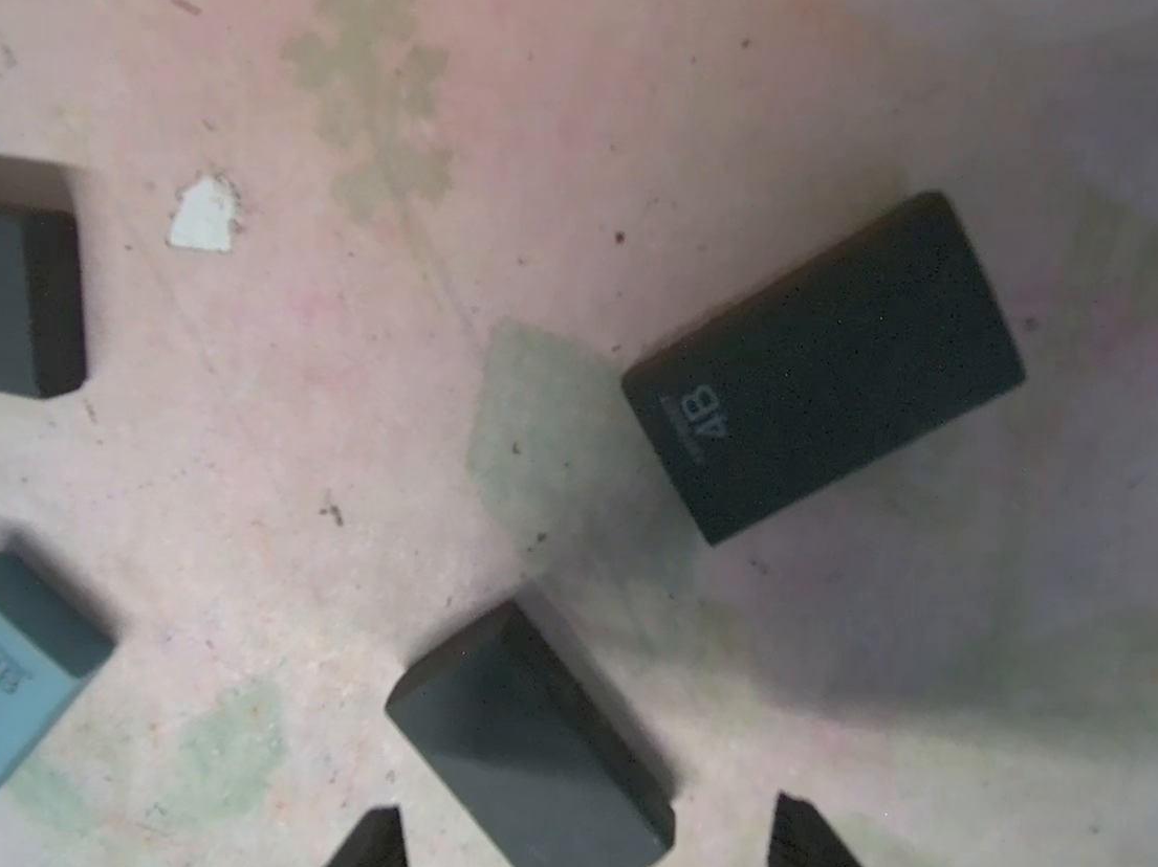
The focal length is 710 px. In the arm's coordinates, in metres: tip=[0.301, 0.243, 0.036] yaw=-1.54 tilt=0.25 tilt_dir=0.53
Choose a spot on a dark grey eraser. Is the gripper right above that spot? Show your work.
Dark grey eraser: pixel (529, 771)
Spot straight below the gripper: (583, 763)
Error right in the picture: about -0.009 m
Error up in the picture: about -0.003 m
Picture right, in the arm's axes = (cos(yaw), sin(yaw)) = (cos(-1.54), sin(-1.54)) = (0.031, -1.000)
Picture up, in the arm's axes = (-sin(yaw), cos(yaw)) = (1.000, 0.031)
Move = error right * picture right + error up * picture up = -0.009 * (0.031, -1.000) + (-0.003) * (1.000, 0.031) = (-0.003, 0.009) m
Goal = tip + move = (0.301, 0.243) + (-0.003, 0.009) = (0.298, 0.252) m
Distance to move = sqrt((-0.003)^2 + 0.009^2) = 0.009 m
Lined up (within 0.02 m)? 0.009 < 0.02, so yes
